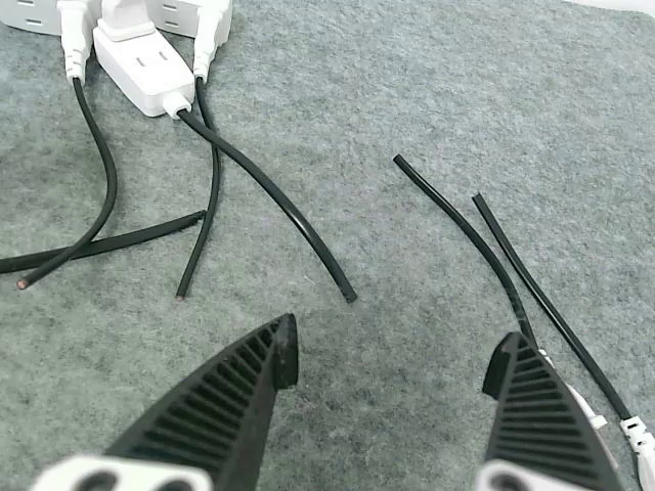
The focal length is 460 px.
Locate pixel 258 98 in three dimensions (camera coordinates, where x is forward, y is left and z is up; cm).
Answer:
(24.5, 3.4, 7.5)

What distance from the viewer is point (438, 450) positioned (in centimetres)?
18.0

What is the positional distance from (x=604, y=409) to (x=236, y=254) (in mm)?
176

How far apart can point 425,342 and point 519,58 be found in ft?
0.74

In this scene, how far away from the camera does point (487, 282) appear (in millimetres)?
224

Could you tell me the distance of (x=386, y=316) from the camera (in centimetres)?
20.2

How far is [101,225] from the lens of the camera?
0.600 ft

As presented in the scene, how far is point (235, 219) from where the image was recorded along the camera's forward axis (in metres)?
0.21

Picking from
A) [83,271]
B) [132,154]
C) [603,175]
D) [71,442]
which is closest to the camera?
[71,442]

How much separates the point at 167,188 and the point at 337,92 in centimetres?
11.2

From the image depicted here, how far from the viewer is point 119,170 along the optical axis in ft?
0.67

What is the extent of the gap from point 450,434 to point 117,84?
21.4 centimetres

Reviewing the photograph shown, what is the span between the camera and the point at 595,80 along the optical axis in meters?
0.33

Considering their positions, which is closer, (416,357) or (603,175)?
(416,357)

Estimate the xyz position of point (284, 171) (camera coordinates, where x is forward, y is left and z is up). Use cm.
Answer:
(22.6, 1.9, 3.4)

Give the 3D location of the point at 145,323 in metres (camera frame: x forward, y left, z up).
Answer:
(0.176, 0.066, -0.031)

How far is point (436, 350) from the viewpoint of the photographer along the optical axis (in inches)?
7.88

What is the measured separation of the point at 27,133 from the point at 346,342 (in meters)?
0.16

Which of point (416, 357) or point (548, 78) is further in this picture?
point (548, 78)

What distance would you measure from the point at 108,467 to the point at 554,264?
8.96 inches

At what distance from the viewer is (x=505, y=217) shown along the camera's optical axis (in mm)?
247

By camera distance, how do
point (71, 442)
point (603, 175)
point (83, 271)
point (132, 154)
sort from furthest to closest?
point (603, 175)
point (132, 154)
point (83, 271)
point (71, 442)

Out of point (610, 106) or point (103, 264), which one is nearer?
point (103, 264)
